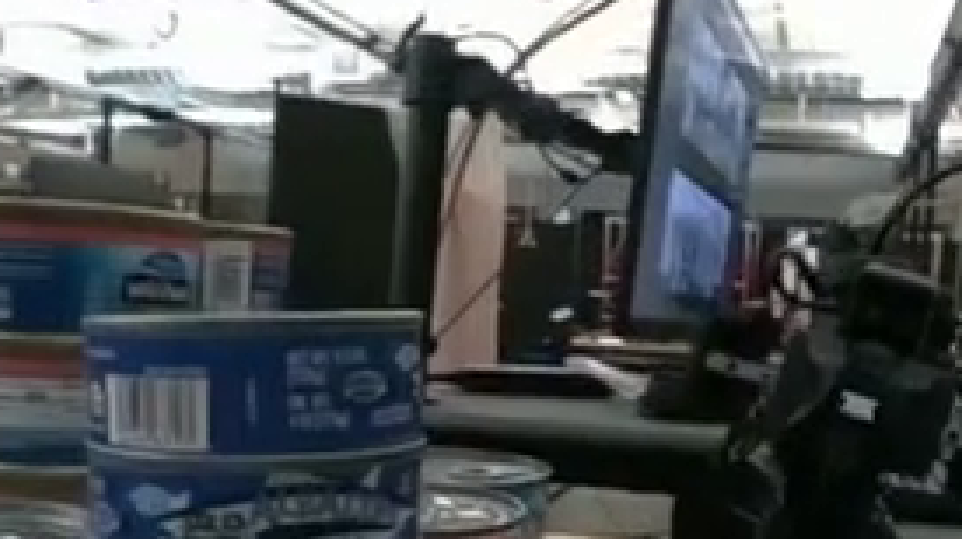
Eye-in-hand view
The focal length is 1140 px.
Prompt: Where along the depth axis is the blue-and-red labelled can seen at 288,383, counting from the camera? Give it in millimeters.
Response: 256 millimeters

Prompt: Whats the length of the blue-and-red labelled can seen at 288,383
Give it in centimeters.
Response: 7.7 centimeters

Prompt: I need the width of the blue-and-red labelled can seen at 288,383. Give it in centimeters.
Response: 3.1 centimeters

